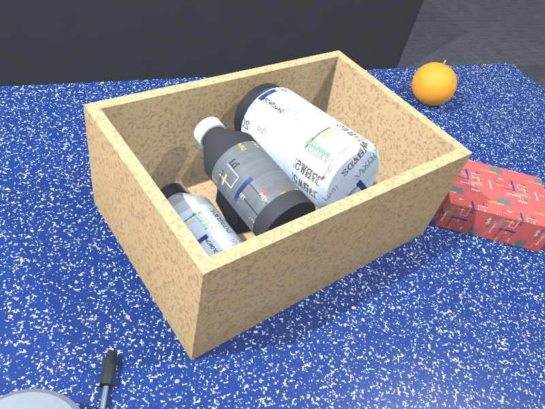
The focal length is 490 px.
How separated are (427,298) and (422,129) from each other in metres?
0.171

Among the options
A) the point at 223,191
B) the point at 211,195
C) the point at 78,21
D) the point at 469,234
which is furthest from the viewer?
the point at 78,21

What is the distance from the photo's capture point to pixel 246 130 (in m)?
0.481

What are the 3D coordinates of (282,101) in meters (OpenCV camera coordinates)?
(0.009, -0.099, 0.467)

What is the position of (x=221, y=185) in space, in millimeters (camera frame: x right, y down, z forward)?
(-45, -17, 431)

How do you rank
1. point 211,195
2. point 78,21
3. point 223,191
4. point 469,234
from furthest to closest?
point 78,21 → point 469,234 → point 211,195 → point 223,191

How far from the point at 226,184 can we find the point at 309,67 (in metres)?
0.195

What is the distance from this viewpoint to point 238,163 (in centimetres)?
42.1

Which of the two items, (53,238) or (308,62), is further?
(308,62)

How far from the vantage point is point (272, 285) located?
0.396m

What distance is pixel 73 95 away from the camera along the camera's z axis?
2.006ft

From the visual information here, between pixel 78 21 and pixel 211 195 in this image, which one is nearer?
pixel 211 195

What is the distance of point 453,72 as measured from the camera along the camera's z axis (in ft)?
2.376

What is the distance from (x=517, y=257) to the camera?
555mm

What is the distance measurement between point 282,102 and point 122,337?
0.255 metres

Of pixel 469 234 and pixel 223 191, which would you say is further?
pixel 469 234

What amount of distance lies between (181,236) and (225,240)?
88 millimetres

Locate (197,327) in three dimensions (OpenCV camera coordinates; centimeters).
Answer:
(-5.6, 9.2, 36.4)

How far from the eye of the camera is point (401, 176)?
1.390ft

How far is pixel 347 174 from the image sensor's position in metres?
0.422

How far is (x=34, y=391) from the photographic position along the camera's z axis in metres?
0.327

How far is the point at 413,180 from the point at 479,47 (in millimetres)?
2356

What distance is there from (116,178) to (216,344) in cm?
16.2
